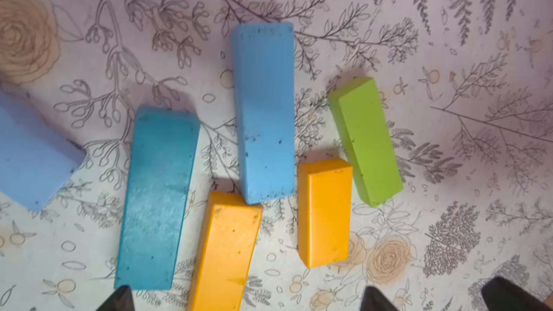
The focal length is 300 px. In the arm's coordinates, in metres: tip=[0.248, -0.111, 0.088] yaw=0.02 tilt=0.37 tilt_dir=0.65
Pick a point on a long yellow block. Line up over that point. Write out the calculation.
Long yellow block: at (232, 220)
Spot straight below the gripper: (212, 198)
Offset right in the image ≈ 0.009 m
Offset up in the image ≈ -0.011 m
Image right, in the arm's axes = (cos(yaw), sin(yaw)) = (cos(0.02), sin(0.02)) = (1.000, 0.020)
Image up, in the arm's axes = (-sin(yaw), cos(yaw)) = (-0.020, 1.000)
Move = offset right * image right + offset up * image up = 0.009 * (1.000, 0.020) + (-0.011) * (-0.020, 1.000) = (0.009, -0.011) m
New position = tip + move = (0.248, -0.111) + (0.009, -0.011) = (0.257, -0.122) m
Length of the move = sqrt(0.009^2 + (-0.011)^2) = 0.014 m
Already lined up (within 0.02 m)? 0.014 < 0.02, so yes
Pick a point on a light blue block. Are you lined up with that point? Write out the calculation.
Light blue block: at (262, 43)
Spot straight below the gripper: (212, 198)
Offset right in the image ≈ 0.024 m
Offset up in the image ≈ 0.075 m
Image right, in the arm's axes = (cos(yaw), sin(yaw)) = (cos(0.02), sin(0.02)) = (1.000, 0.020)
Image up, in the arm's axes = (-sin(yaw), cos(yaw)) = (-0.020, 1.000)
Move = offset right * image right + offset up * image up = 0.024 * (1.000, 0.020) + 0.075 * (-0.020, 1.000) = (0.022, 0.075) m
New position = tip + move = (0.248, -0.111) + (0.022, 0.075) = (0.270, -0.036) m
Length of the move = sqrt(0.022^2 + 0.075^2) = 0.078 m
Lined up (within 0.02 m)? 0.078 >= 0.02, so no
